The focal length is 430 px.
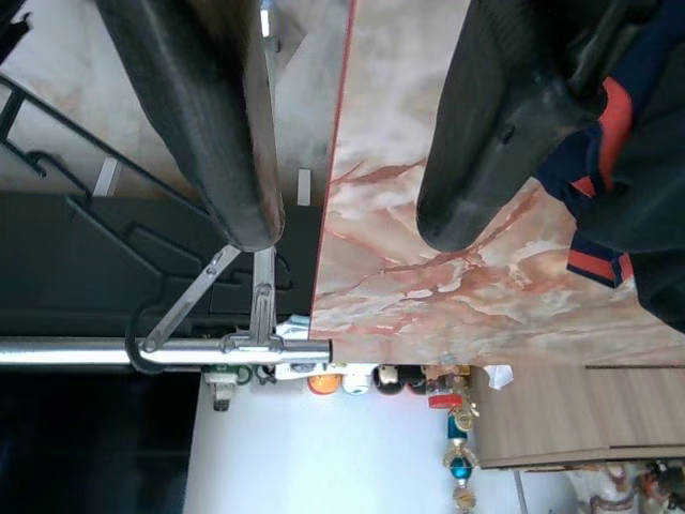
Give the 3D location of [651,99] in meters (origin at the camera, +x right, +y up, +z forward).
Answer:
(0.117, 0.062, 0.162)

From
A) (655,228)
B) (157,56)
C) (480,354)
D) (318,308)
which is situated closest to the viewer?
(157,56)

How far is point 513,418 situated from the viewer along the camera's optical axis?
1.131 m

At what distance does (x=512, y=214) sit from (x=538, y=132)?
21.9cm

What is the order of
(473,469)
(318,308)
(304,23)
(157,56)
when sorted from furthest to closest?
(473,469) > (304,23) > (318,308) > (157,56)

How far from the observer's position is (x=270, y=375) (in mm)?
1270

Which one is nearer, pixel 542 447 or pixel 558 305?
pixel 558 305

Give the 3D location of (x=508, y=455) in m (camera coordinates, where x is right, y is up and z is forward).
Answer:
(0.449, -0.524, 1.155)

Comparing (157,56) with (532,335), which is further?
(532,335)

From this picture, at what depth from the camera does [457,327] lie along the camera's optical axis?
47.8 centimetres

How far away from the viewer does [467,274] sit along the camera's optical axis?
358 mm

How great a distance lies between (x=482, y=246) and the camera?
1.027 ft

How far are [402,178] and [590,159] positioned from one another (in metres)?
0.091

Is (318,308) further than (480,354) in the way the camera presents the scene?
No

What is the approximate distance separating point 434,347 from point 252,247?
0.477 metres

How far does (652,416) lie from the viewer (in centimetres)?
89.0

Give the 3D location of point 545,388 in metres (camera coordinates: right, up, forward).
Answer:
(0.475, -0.295, 1.001)

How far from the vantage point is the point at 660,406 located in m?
0.902

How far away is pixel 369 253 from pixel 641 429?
0.884m

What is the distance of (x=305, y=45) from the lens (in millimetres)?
1013

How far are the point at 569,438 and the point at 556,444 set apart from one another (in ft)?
0.176

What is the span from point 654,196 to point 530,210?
87 millimetres

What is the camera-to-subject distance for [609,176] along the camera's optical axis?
0.645ft
